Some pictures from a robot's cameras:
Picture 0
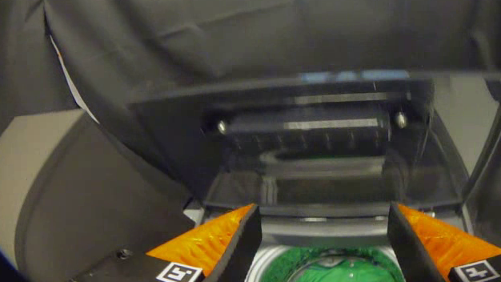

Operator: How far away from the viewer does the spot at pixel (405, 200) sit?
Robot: 263 millimetres
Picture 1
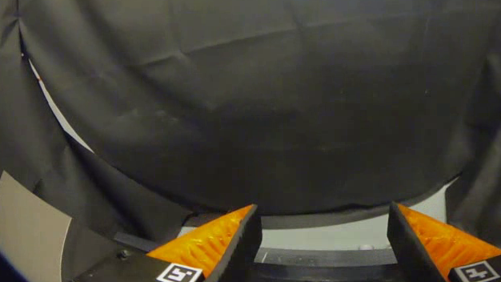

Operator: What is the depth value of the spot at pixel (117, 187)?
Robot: 991 millimetres
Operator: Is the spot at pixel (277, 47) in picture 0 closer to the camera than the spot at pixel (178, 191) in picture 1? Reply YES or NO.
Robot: YES
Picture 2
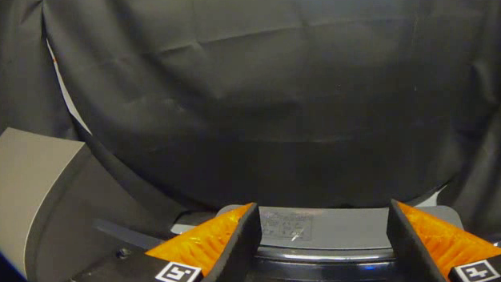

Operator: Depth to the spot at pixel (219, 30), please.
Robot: 661 millimetres
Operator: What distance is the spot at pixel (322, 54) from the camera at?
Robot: 634 millimetres
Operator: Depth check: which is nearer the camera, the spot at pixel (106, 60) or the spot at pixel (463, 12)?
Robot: The spot at pixel (463, 12)
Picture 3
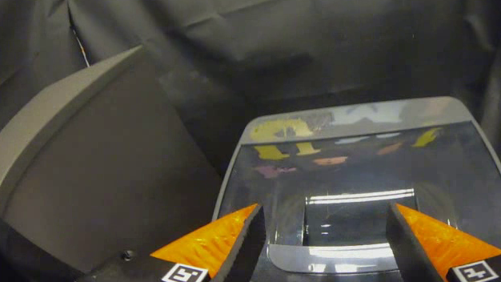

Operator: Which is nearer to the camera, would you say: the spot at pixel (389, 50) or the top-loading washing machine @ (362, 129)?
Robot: The top-loading washing machine @ (362, 129)
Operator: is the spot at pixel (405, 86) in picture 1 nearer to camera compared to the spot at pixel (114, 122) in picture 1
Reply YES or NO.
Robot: YES
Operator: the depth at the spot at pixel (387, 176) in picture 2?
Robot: 875 millimetres
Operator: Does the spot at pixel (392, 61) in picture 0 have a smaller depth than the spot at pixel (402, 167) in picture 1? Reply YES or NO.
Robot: YES
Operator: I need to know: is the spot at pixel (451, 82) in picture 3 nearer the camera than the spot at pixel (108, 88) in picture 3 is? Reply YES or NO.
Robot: NO
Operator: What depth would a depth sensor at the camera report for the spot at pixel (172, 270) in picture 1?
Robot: 87 millimetres
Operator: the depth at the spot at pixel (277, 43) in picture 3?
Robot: 779 millimetres
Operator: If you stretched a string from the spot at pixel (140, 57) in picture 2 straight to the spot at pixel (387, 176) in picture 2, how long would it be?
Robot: 985 millimetres
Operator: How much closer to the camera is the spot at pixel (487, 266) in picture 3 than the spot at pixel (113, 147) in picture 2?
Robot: 915 millimetres
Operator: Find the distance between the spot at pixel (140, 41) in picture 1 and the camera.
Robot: 628 millimetres
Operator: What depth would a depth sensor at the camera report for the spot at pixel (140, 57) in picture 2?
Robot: 757 millimetres
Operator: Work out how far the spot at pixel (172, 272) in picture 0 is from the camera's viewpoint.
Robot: 85 millimetres
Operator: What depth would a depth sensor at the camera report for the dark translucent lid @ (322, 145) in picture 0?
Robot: 217 millimetres
